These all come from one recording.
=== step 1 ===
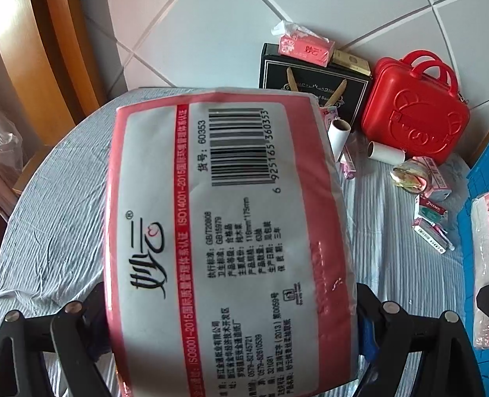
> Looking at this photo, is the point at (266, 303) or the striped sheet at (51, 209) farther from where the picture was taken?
striped sheet at (51, 209)
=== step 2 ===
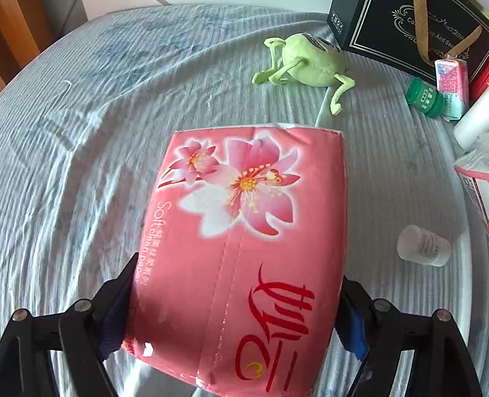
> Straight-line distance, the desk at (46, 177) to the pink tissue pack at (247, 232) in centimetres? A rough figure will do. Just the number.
20
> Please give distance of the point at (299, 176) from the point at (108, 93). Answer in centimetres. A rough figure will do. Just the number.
23
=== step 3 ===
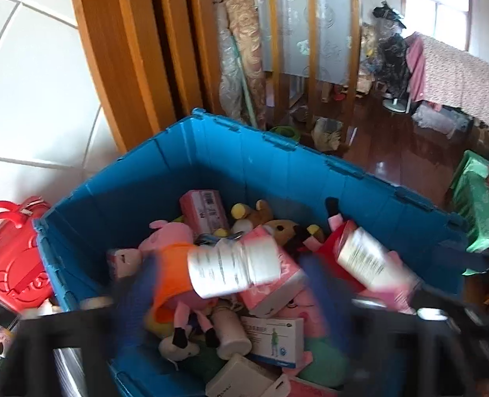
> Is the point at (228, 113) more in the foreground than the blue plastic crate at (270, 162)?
No.
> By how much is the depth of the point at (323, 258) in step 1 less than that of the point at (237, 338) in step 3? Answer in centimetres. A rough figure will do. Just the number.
23
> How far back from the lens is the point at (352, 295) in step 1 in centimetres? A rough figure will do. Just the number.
7
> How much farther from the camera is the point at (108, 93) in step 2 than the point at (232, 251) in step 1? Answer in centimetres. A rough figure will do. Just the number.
14
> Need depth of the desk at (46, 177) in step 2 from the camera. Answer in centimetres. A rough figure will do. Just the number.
17
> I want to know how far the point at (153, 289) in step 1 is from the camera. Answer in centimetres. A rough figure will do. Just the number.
7
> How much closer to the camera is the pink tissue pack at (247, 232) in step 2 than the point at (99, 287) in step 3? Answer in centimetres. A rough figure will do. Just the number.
24
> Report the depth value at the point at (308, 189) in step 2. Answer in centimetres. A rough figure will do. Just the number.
9
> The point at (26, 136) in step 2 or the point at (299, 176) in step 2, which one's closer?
point at (299, 176) in step 2
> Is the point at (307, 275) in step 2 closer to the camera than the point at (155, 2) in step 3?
Yes.
